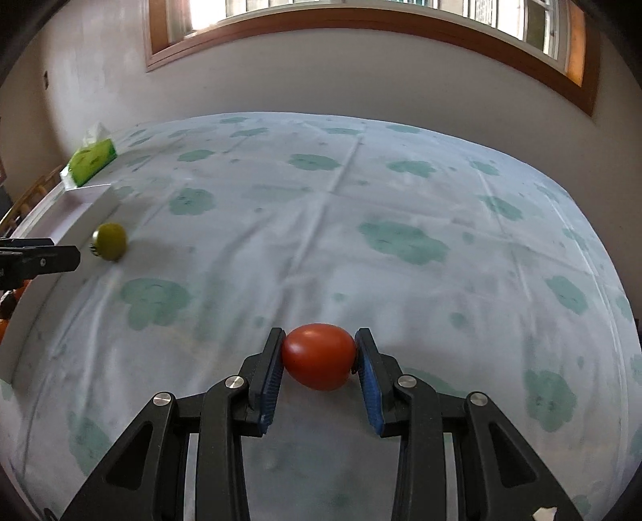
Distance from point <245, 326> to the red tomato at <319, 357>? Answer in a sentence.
From the red tomato at <319, 357> to point <245, 326> it is 2.3 inches.
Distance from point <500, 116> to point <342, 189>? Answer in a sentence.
From point <342, 189> to point <500, 116> it is 22.9 inches.
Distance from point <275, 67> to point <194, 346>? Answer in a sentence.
From point <194, 346> to point <275, 67> it is 29.2 inches.
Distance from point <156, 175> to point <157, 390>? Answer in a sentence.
From point <157, 390> to point <156, 175> it is 11.8 inches.
